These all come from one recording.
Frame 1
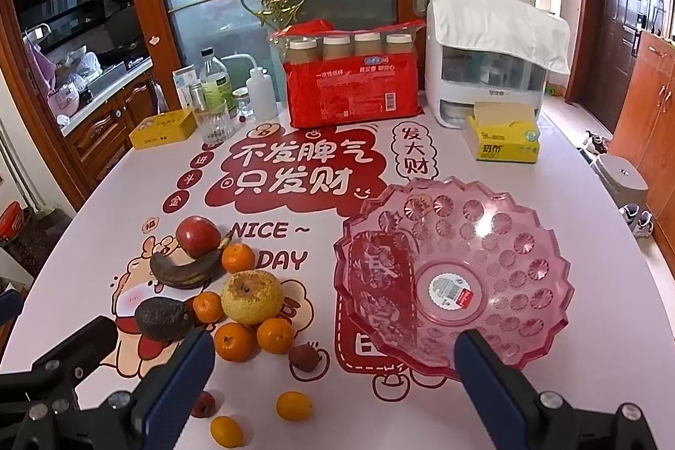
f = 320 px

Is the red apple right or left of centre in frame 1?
left
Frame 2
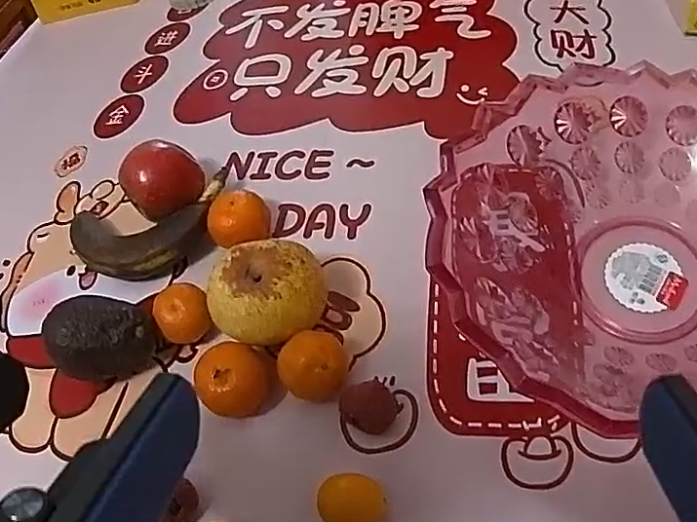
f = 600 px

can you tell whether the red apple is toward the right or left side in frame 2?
left
